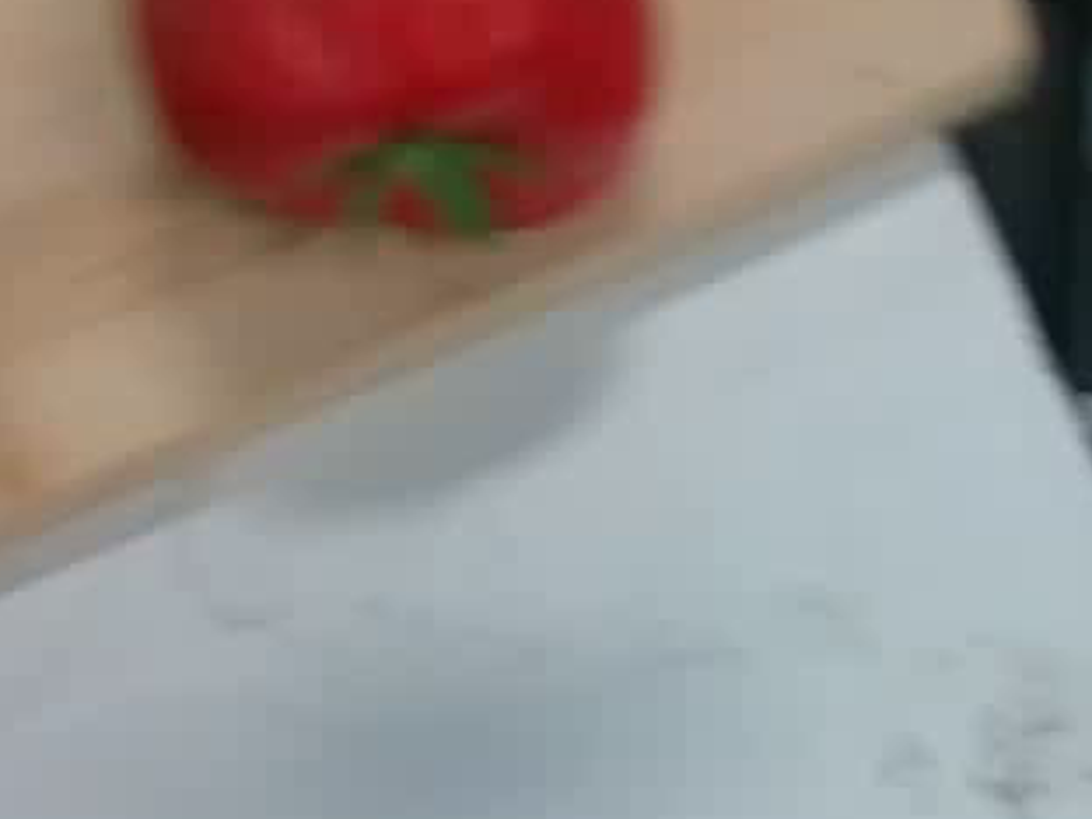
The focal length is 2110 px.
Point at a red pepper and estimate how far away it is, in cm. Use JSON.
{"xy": [393, 5], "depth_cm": 31.6}
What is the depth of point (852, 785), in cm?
35.7
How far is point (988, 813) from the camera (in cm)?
35.7
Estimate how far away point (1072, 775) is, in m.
0.359
